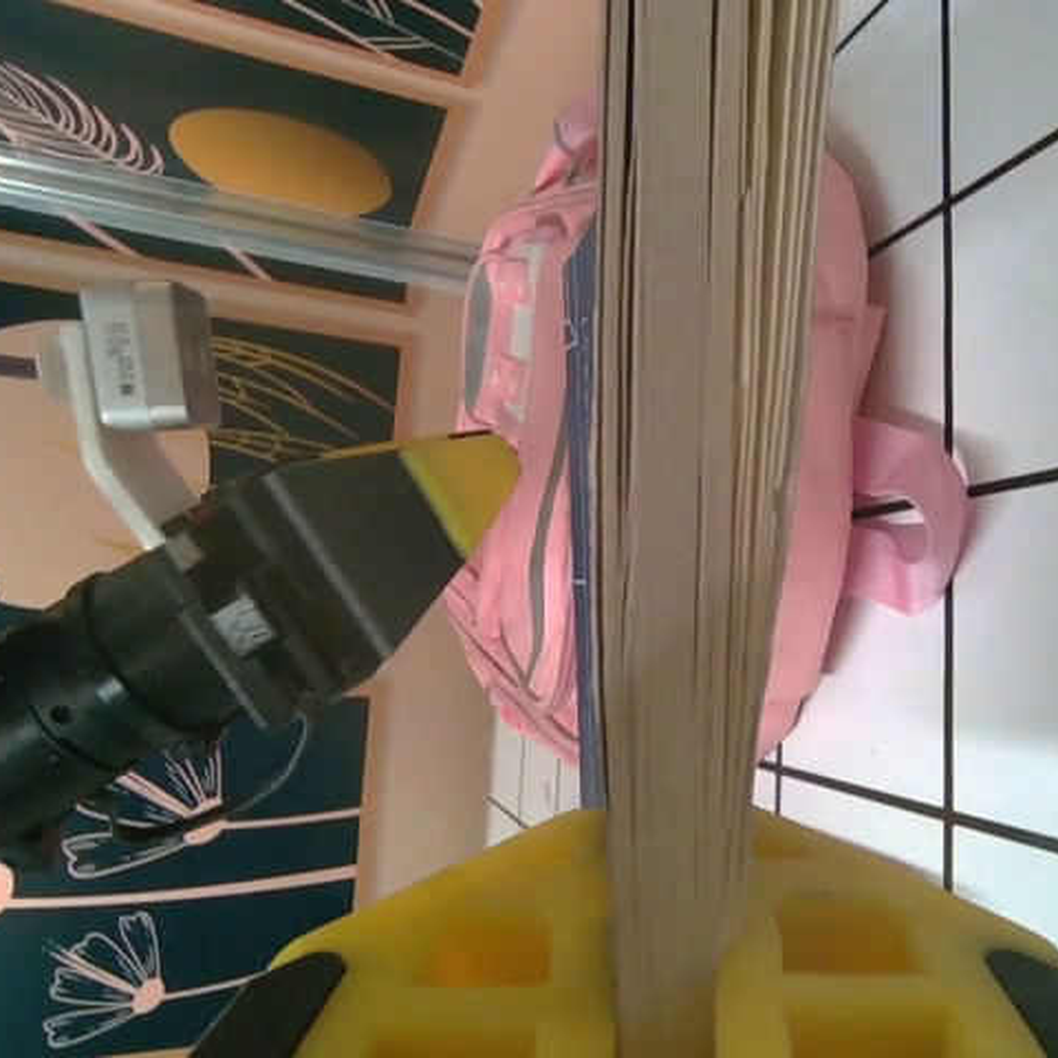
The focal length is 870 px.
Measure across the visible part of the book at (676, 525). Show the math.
Real span ~ 1.5 cm
Opposite edges: (587, 519), (787, 533)
Span in the image = sqrt((787 - 587)**2 + (533 - 519)**2) = 200 px
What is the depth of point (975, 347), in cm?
27.4
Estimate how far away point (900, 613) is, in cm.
29.6
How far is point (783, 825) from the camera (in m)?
0.09
